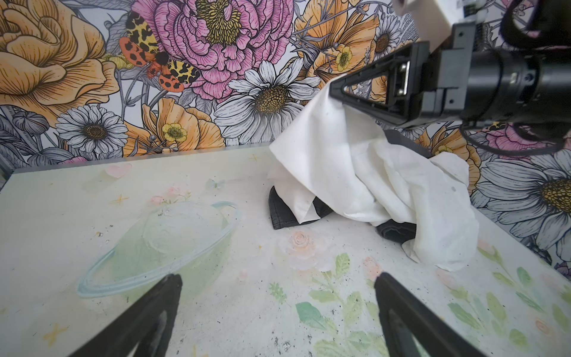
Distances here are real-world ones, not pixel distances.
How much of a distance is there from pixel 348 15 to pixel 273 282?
641 mm

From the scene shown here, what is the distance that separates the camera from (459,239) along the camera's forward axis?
1.167 ft

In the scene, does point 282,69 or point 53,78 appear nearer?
point 53,78

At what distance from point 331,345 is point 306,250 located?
143 mm

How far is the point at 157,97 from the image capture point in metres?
0.48

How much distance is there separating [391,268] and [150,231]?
483 mm

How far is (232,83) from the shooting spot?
0.53 metres

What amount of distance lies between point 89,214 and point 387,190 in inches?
21.49

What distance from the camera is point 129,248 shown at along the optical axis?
35.5 cm

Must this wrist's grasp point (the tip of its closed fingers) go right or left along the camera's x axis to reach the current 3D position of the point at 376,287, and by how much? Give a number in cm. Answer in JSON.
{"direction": "right", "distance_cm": 4.9}

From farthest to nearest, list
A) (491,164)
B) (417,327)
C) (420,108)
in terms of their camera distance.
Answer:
(491,164), (420,108), (417,327)

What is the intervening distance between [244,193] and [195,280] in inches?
8.04

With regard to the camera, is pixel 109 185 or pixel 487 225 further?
pixel 487 225

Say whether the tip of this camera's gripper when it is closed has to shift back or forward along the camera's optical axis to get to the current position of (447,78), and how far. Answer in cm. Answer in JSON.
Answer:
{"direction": "forward", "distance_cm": 6.3}

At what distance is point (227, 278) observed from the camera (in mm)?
346

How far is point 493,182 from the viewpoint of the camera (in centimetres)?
61.5

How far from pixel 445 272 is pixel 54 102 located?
0.88 meters

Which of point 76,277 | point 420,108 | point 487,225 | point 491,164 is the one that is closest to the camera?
point 420,108

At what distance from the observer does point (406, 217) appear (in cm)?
33.9

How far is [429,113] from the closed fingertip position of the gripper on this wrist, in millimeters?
173

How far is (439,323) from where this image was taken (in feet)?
0.21

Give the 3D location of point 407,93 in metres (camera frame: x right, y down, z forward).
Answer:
(0.118, -0.067, 0.184)

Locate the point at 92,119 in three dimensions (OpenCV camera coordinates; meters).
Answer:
(-0.428, -0.113, 0.460)

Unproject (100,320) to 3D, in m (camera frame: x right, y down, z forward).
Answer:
(-0.248, 0.195, 0.280)

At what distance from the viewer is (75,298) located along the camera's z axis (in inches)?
11.53

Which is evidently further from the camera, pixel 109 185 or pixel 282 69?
pixel 282 69

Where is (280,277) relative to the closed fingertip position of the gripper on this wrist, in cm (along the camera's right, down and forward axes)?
(0.5, 12.6, 26.8)
